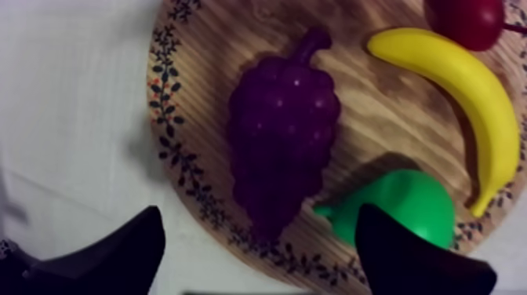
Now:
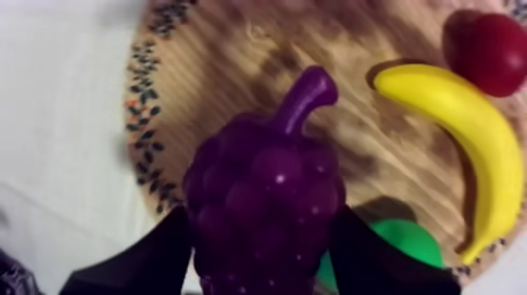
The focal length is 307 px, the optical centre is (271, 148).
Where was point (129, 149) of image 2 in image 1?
[152, 125]
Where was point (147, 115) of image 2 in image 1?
[169, 92]
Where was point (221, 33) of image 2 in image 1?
[232, 15]
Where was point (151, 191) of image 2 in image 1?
[173, 164]
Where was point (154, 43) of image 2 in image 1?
[173, 27]
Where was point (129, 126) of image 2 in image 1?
[152, 103]
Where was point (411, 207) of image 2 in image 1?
[416, 163]
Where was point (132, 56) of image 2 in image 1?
[154, 40]
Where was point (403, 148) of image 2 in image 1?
[401, 106]
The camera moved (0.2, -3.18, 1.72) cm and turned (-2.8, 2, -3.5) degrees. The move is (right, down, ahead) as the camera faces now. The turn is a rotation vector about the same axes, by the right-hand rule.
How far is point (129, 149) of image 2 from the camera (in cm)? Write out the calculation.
In image 1: (152, 125)
Lens distortion: too large to triangulate
Depth ≈ 17.8 cm
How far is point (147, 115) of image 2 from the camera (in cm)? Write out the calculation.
In image 1: (169, 92)
Lens distortion: too large to triangulate
Depth ≈ 17.2 cm
